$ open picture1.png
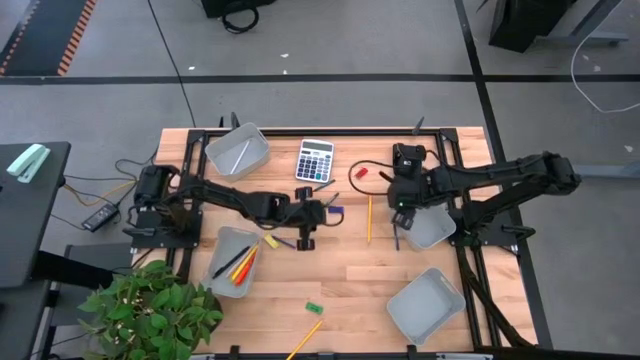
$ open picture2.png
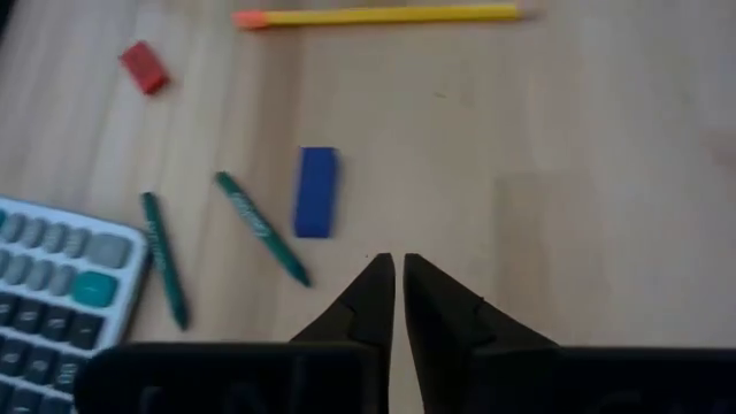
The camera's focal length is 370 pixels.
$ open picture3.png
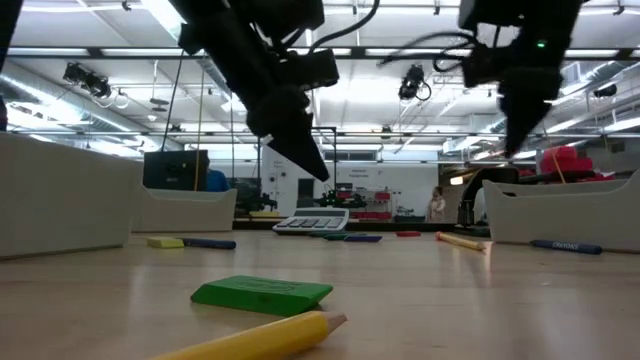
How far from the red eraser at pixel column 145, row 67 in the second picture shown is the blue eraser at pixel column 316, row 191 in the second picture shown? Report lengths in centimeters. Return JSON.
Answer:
{"value_cm": 16.4}
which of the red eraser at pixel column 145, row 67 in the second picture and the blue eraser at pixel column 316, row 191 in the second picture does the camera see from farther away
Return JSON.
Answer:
{"value": "red eraser"}
